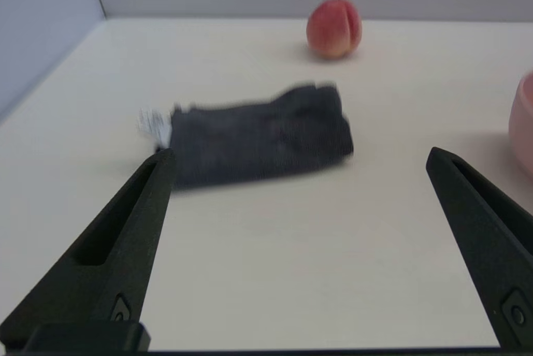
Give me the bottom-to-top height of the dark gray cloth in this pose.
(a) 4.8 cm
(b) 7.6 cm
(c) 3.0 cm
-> a
